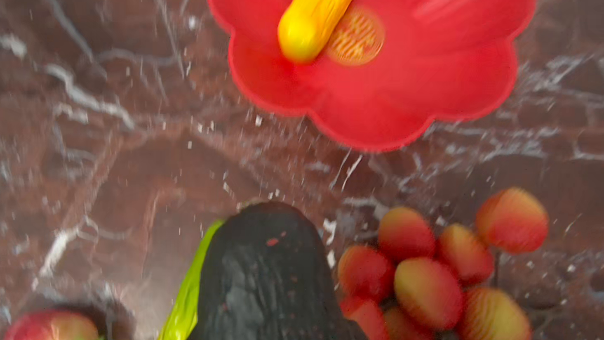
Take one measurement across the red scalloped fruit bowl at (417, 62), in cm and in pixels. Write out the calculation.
True size ≈ 21.6 cm
Edge pixels: (231, 36), (515, 36)
Size in the image = 515 − 231 = 284 px
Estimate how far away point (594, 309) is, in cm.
20.7
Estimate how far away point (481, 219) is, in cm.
18.2
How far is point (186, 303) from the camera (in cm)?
17.8
